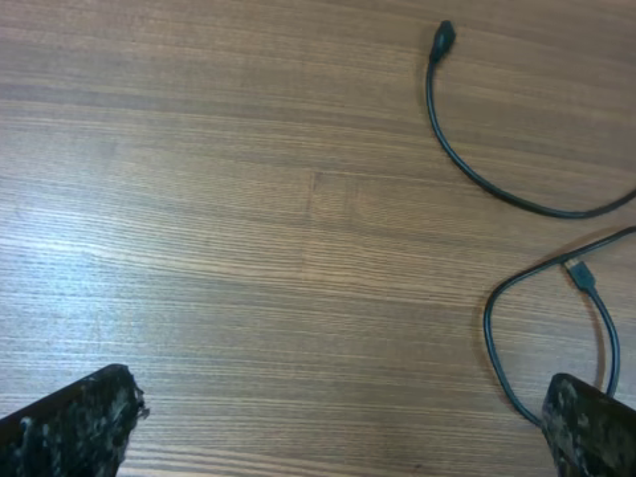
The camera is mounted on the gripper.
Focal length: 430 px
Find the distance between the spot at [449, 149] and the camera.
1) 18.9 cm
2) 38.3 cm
2) 38.3 cm
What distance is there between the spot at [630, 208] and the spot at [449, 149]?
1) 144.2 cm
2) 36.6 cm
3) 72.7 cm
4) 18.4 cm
4) 18.4 cm
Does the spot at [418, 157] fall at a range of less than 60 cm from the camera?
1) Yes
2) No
1) Yes
